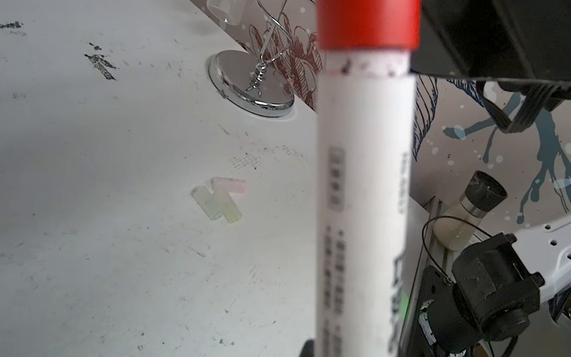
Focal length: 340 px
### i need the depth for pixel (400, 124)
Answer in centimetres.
4.6 cm

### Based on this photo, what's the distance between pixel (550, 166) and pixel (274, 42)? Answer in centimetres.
58.7 cm

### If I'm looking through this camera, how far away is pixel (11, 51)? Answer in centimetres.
41.8 cm

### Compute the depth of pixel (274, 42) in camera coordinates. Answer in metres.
0.722 m

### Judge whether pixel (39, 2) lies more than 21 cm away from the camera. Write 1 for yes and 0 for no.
1

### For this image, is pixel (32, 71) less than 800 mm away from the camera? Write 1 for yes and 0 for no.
1

